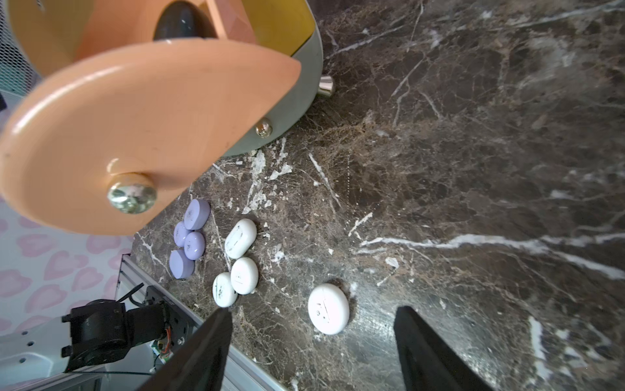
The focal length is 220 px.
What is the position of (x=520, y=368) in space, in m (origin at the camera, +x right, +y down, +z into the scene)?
(0.163, 0.124, 0.169)

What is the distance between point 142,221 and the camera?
0.172 metres

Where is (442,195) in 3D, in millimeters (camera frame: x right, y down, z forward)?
(128, 0, 210)

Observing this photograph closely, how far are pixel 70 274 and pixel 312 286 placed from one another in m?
0.700

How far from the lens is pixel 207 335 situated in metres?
0.077

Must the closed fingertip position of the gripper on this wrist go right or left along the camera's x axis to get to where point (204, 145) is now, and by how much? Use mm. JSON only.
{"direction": "left", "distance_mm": 60}

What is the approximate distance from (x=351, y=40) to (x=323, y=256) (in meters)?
0.265

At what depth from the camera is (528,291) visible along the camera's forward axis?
6.71 inches

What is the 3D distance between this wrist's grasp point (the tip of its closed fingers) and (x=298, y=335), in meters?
0.222

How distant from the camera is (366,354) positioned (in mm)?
233

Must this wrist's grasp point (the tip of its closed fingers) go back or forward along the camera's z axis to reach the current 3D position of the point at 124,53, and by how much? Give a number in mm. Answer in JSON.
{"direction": "back", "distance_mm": 19}

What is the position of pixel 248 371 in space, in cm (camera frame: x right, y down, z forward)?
(-9.0, 24.0, 32.1)

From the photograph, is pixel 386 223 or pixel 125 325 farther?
pixel 125 325

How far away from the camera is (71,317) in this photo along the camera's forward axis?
0.336m

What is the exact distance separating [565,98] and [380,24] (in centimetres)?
19.5

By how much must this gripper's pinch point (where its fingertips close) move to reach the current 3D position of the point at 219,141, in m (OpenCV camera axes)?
(-0.052, -0.080, 0.029)

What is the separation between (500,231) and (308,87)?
0.226 metres

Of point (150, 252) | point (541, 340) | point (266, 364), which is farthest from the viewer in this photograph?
point (150, 252)

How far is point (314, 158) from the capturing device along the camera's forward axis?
301 mm

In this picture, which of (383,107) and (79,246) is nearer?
(383,107)

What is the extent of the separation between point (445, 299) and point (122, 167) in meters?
0.259

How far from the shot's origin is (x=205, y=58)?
0.084 meters

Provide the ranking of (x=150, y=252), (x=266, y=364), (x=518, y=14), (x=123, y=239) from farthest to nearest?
(x=123, y=239) → (x=150, y=252) → (x=266, y=364) → (x=518, y=14)

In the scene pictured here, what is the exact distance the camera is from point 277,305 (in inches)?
12.09

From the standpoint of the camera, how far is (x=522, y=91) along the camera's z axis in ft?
0.611

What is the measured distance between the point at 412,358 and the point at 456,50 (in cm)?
25.9

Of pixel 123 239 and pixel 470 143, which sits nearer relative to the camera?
pixel 470 143
